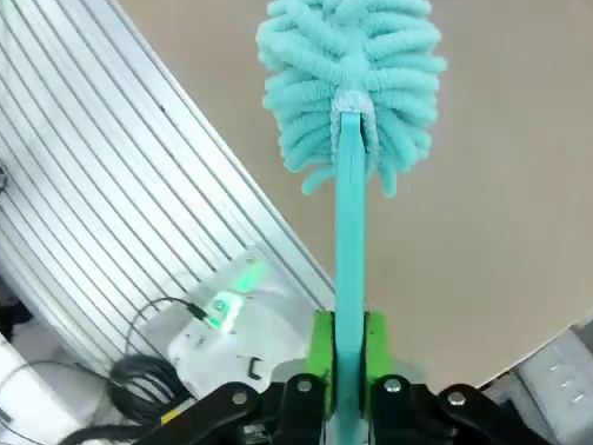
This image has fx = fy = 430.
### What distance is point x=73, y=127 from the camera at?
538 mm

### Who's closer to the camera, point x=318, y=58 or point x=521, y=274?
Point x=318, y=58

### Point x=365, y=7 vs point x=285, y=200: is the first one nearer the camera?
Yes

